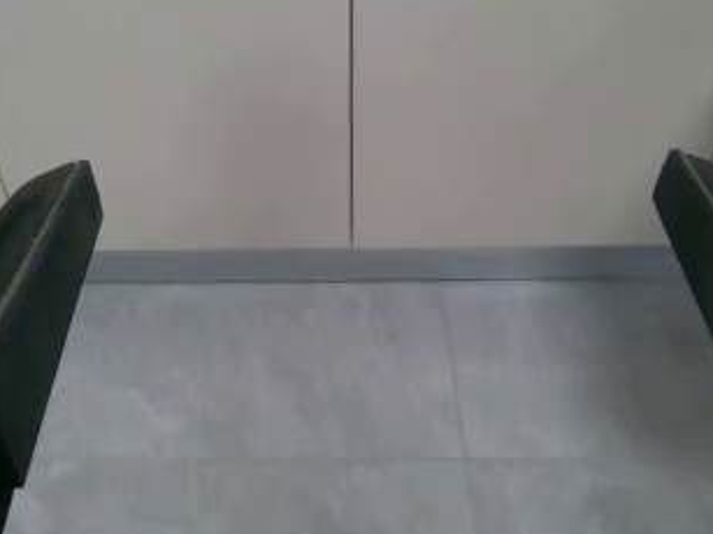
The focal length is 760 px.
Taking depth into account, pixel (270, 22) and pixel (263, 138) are 5.5 inches apart.
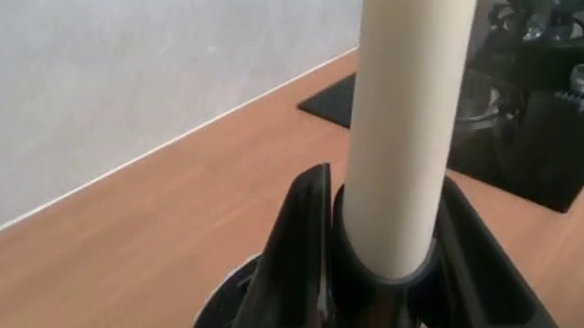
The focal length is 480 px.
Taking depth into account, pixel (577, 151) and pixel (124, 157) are 24.2 inches apart.
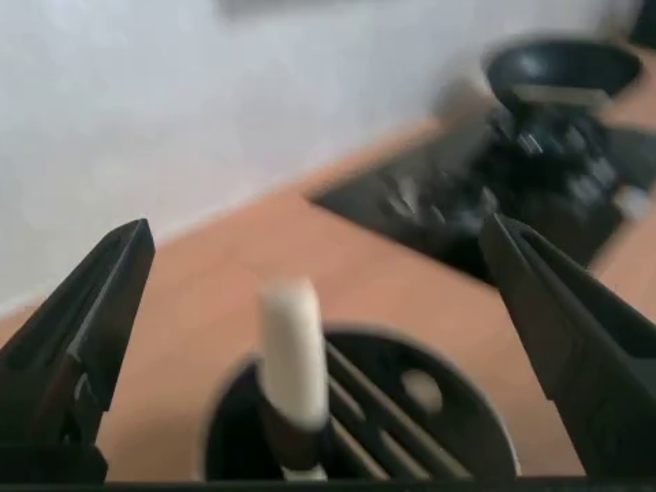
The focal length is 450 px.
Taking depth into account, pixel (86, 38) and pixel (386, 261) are 19.3 inches apart.
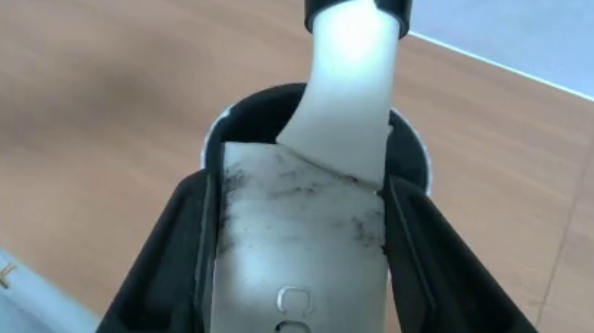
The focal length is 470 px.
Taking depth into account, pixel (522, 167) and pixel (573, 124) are 4.3 inches apart.
